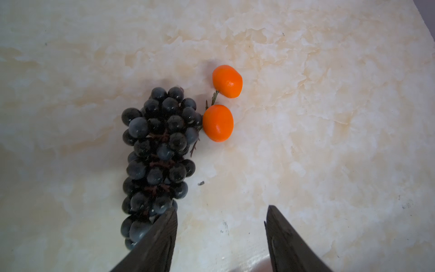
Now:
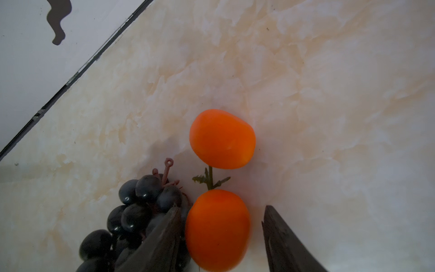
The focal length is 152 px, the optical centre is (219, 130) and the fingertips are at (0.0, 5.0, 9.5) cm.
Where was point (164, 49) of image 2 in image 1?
[186, 21]
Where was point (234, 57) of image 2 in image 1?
[231, 50]
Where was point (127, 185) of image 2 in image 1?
[159, 89]
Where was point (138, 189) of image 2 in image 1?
[170, 93]
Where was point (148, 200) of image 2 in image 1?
[178, 100]
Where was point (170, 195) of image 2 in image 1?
[193, 101]
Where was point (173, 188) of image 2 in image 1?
[193, 99]
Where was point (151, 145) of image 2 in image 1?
[162, 77]
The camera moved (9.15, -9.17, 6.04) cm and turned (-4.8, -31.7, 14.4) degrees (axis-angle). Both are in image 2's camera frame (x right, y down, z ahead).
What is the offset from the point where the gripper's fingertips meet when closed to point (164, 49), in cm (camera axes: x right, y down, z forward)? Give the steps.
In image 1: (186, 21)
Lens distortion: small
Without the rotation = (186, 21) rotated by (4.8, 31.7, -14.4) degrees = (242, 4)
Disparity in x = 242 - 164 = 78 px
Pixels from centre = 242 - 219 = 23 px
Depth = (focal length · move right - pixels from centre · move ahead) / disparity = (152 · 9.15 - 23 · 6.04) / 78 = (1390.8 - 138.92) / 78 = 1251.88 / 78 = 16.0 cm
Right of the camera ≈ -5.7 cm
Down from the camera ≈ -8.0 cm
From the fingertips = (right, down, depth) - fingertips = (-5.7, -8.0, 16.0) - (0.0, 5.0, 9.5) = (-5.7, -13.0, 6.5) cm
Would closing now pinch that exact spot? no
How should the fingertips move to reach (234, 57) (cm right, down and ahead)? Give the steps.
In image 1: (231, 50)
Lens distortion: small
Without the rotation = (231, 50) rotated by (4.8, 31.7, -14.4) degrees = (302, 3)
Disparity in x = 302 - 234 = 68 px
Pixels from centre = 302 - 219 = 83 px
Depth = (focal length · move right - pixels from centre · move ahead) / disparity = (152 · 9.15 - 83 · 6.04) / 68 = (1390.8 - 501.32) / 68 = 889.48 / 68 = 13.1 cm
Right of the camera ≈ 1.3 cm
Down from the camera ≈ -5.9 cm
From the fingertips = (right, down, depth) - fingertips = (1.3, -5.9, 13.1) - (0.0, 5.0, 9.5) = (1.3, -10.9, 3.6) cm
Would closing now pinch that exact spot? no
